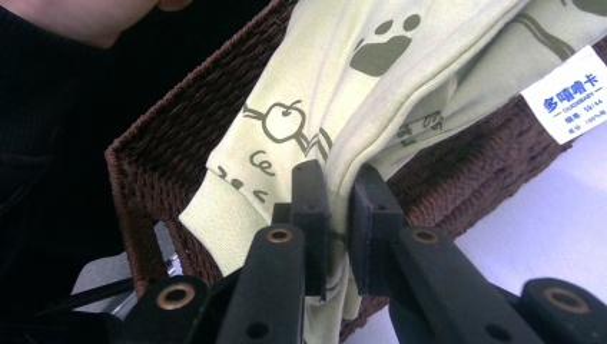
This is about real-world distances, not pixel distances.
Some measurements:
Q1. How far is it from the point at (65, 32) over to the point at (239, 62)?
A1. 19.2 centimeters

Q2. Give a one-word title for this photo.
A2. Grasping

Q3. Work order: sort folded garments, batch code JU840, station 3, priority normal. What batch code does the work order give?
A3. Batch code JU840

Q4. Looking at this photo, what's the depth of the point at (540, 258)?
A4. 21.4 centimeters

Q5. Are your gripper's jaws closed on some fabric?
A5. Yes, the jaws are pinching a piece of fabric.

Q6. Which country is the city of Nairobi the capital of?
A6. Nairobi is the capital of Kenya.

Q7. Can you estimate how far the white label at (569, 93) is from the point at (527, 270)?
A7. 12.5 centimeters

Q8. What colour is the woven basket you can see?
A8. The woven basket is dark brown.

